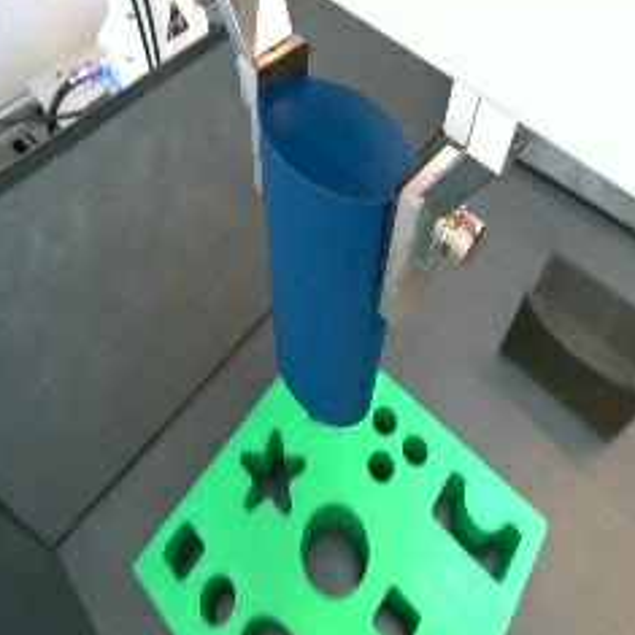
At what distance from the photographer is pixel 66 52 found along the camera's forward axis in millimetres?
801

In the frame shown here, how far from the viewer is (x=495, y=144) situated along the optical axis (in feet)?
0.311

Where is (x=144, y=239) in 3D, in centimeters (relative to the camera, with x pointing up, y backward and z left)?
(5.7, -40.5, 16.7)

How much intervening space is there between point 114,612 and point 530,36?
0.413 m

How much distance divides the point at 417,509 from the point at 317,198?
271 millimetres

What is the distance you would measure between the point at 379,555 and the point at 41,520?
29.3 centimetres

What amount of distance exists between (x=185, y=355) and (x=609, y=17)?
41.5 cm

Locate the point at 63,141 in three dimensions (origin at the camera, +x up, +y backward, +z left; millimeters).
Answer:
(129, -405, 249)

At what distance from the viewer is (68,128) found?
407 mm

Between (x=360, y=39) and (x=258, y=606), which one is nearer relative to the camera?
(x=258, y=606)

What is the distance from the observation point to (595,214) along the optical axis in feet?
1.799

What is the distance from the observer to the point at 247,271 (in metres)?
0.464

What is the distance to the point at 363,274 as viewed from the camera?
5.31 inches

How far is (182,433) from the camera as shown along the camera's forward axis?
1.381 feet

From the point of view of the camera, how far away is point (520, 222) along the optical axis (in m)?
0.544

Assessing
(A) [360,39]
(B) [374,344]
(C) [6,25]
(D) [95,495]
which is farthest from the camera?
(C) [6,25]

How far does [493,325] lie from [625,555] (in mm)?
195

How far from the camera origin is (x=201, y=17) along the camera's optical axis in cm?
64.6

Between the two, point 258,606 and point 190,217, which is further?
point 190,217

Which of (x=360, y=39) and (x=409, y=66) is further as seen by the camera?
(x=409, y=66)

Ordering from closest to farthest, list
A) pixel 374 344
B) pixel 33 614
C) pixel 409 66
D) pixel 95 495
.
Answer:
pixel 374 344
pixel 33 614
pixel 95 495
pixel 409 66

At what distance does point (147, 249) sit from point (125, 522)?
7.59 inches

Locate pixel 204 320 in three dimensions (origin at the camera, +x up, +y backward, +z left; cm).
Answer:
(-0.2, -43.9, 11.8)
